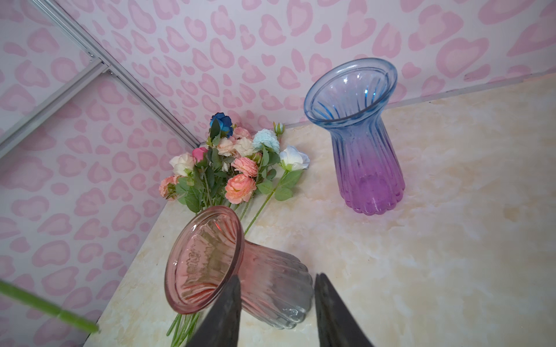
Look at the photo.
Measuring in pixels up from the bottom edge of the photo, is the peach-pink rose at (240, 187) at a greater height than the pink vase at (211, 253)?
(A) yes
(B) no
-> (A) yes
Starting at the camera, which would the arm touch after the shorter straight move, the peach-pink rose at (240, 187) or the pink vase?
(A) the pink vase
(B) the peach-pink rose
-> (A) the pink vase
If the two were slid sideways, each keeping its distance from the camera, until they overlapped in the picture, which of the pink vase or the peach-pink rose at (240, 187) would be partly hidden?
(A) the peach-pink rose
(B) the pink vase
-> (A) the peach-pink rose
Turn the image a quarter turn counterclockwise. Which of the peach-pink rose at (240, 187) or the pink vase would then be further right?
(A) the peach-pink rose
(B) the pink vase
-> (B) the pink vase
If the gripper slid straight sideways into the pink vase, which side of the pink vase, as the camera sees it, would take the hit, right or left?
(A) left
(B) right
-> (B) right
